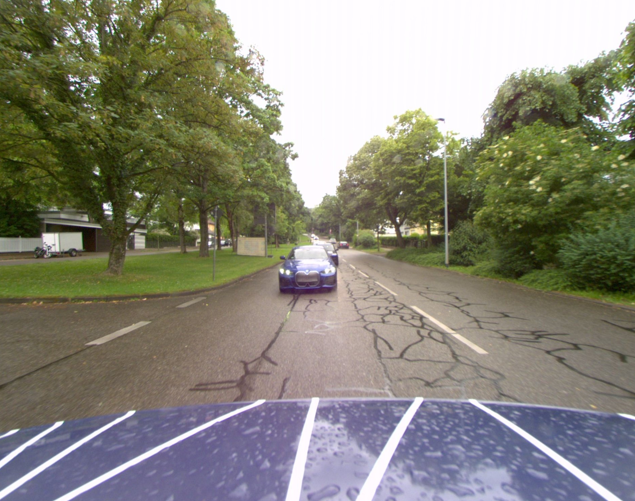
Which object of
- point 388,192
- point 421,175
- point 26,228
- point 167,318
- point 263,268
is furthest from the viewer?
point 26,228

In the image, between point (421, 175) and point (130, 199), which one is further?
point (421, 175)

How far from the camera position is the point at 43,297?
834 centimetres

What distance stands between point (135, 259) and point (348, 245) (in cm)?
3461

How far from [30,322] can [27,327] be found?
492mm

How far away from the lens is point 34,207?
96.6 ft

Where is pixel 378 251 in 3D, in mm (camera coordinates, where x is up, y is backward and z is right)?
(-35, -40687, 8304)

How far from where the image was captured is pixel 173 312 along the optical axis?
310 inches

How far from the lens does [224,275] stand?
50.1 ft

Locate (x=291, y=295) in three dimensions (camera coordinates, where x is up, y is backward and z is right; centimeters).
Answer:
(-143, -980, -80)

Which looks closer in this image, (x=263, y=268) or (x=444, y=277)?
(x=444, y=277)

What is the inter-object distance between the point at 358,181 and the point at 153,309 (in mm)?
27768

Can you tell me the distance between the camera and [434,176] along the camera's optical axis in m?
21.1

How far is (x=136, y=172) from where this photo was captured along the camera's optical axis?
41.5 feet

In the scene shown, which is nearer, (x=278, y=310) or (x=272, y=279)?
(x=278, y=310)

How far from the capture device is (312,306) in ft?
26.6

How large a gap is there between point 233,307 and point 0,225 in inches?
1162

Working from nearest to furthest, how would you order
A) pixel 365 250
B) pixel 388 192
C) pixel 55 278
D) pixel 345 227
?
pixel 55 278 → pixel 388 192 → pixel 365 250 → pixel 345 227

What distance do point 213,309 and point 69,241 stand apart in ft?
83.1

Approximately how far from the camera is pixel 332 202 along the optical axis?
69.9m

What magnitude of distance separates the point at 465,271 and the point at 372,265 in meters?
5.84

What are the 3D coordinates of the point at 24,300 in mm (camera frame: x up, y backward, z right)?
(-1284, -7891, -7469)

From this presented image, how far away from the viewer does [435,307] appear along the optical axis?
24.7 feet
